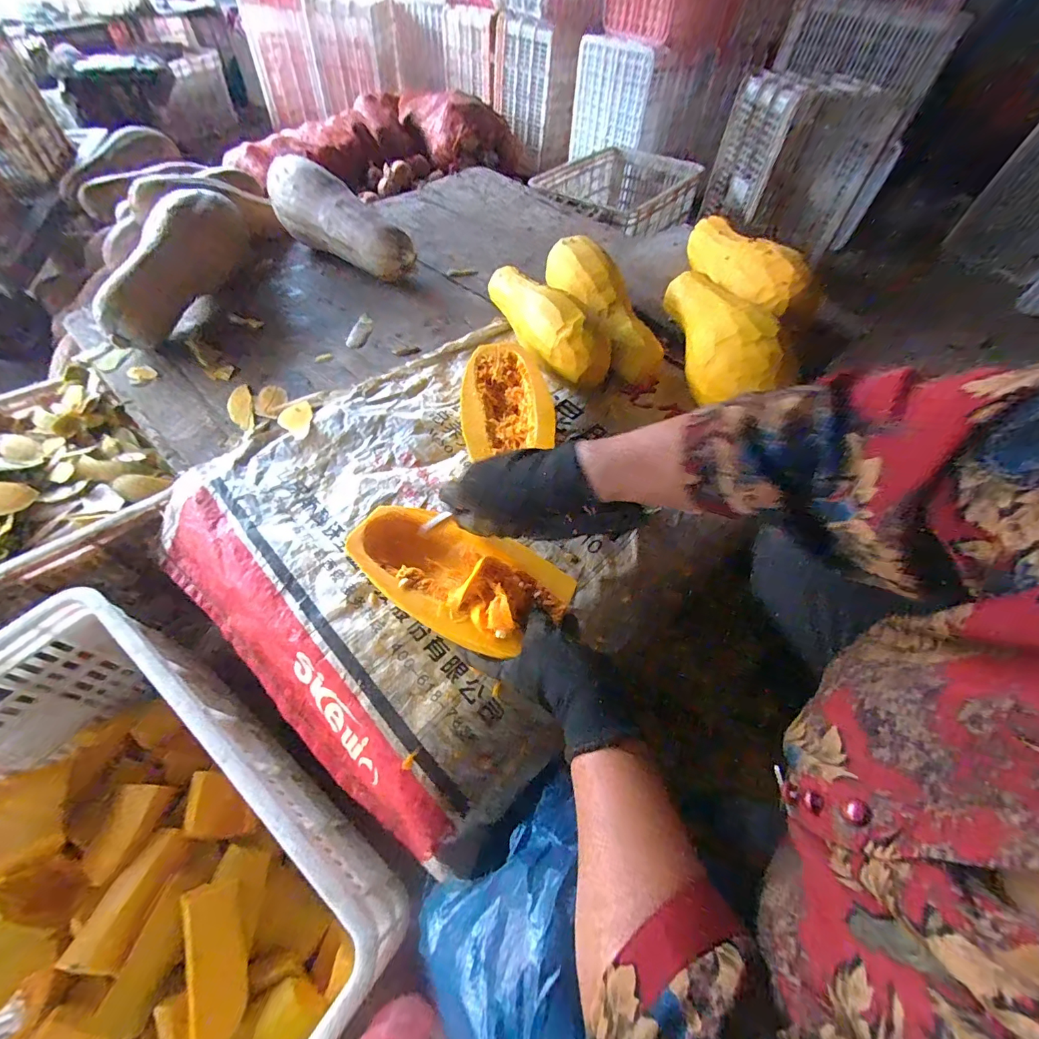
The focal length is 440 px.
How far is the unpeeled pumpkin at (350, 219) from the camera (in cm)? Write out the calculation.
Endpoints: (267, 171), (410, 272)
True size ~ 32.6 cm
Size in pixels = sqrt((410 - 267)**2 + (272 - 171)**2) = 175 px
Depth = focal length * true size / size in pixels = 440 * 32.6 / 175 = 82.0 cm
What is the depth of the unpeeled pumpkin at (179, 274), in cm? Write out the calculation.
Endpoints: (103, 332), (234, 202)
True size ~ 30.0 cm
Size in pixels = sqrt((234 - 103)**2 + (332 - 202)**2) = 185 px
Depth = focal length * true size / size in pixels = 440 * 30.0 / 185 = 71.4 cm
